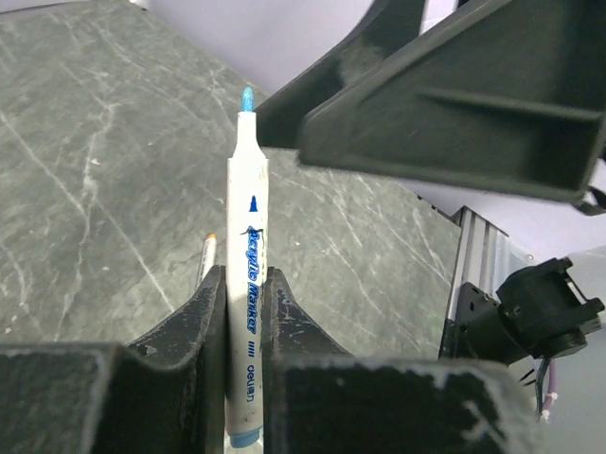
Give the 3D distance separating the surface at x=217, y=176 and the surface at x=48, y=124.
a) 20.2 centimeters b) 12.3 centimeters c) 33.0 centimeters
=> a)
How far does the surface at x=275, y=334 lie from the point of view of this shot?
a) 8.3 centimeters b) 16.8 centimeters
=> a)
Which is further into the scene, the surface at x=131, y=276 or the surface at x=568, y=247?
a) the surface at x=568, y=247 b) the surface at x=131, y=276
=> a)
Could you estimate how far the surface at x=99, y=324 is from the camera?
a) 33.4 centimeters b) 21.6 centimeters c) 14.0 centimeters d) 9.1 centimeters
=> a)
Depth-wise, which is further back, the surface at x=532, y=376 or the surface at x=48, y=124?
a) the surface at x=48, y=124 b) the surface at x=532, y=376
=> b)
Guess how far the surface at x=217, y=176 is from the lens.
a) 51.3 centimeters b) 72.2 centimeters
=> a)
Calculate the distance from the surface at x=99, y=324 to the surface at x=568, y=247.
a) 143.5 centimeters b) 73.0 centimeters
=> b)
